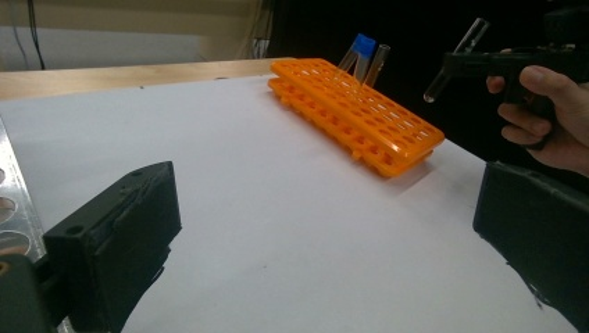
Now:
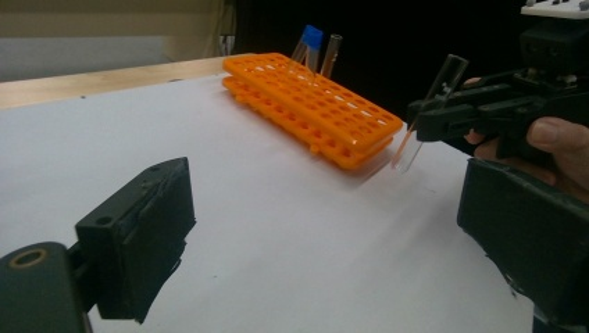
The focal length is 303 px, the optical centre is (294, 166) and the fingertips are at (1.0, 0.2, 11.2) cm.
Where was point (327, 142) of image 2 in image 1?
[369, 148]
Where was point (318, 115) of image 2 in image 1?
[363, 122]
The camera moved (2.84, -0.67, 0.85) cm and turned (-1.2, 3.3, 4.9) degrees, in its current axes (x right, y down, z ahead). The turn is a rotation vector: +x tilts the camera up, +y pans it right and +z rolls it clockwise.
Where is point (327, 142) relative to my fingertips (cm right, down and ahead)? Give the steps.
In image 1: (369, 148)
Lens distortion: small
With the camera's turn undone = (369, 148) rotated by (1.2, -3.3, -4.9) degrees = (349, 136)
Shift in x = 349 − 327 = 22 px
Pixels from centre = 349 − 294 = 55 px
Depth = (focal length × move right − pixels from centre × move ahead) ÷ shift = (303 × 2.84 − 55 × 0.85) ÷ 22 = (860.52 − 46.75) ÷ 22 = 813.77 ÷ 22 = 37.0 cm
Right of the camera = (x − centre x) × depth ÷ focal length = (327 − 294) × 37.0 ÷ 303 = 4.0 cm
Down from the camera = (y − centre y) × depth ÷ focal length = (142 − 166) × 37.0 ÷ 303 = -2.9 cm
From the fingertips = (right, down, depth) − fingertips = (4.0, -2.9, 37.0) − (1.0, 0.2, 11.2) = (3.0, -3.1, 25.8) cm
Would the fingertips close on that exact spot? no
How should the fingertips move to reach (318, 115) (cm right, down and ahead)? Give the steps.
In image 1: (363, 122)
Lens distortion: small
With the camera's turn undone = (363, 122) rotated by (1.2, -3.3, -4.9) degrees = (341, 111)
Shift in x = 341 − 318 = 23 px
Pixels from centre = 341 − 294 = 47 px
Depth = (focal length × move right − pixels from centre × move ahead) ÷ shift = (303 × 2.84 − 47 × 0.85) ÷ 23 = (860.52 − 39.95) ÷ 23 = 820.57 ÷ 23 = 35.7 cm
Right of the camera = (x − centre x) × depth ÷ focal length = (318 − 294) × 35.7 ÷ 303 = 2.8 cm
Down from the camera = (y − centre y) × depth ÷ focal length = (115 − 166) × 35.7 ÷ 303 = -6.0 cm
From the fingertips = (right, down, depth) − fingertips = (2.8, -6.0, 35.7) − (1.0, 0.2, 11.2) = (1.8, -6.2, 24.5) cm
Would the fingertips close on that exact spot? no
